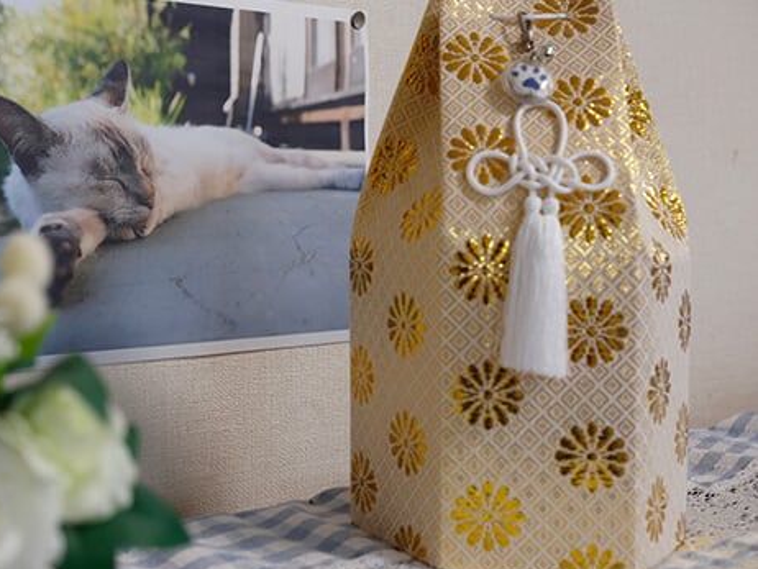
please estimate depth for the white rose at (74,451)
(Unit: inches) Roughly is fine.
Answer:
Approximately 16 inches
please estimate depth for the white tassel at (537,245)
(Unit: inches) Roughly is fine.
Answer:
Approximately 22 inches
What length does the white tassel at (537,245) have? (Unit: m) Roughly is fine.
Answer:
Approximately 0.10 metres
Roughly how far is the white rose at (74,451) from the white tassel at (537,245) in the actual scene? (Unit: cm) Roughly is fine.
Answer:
Approximately 24 centimetres
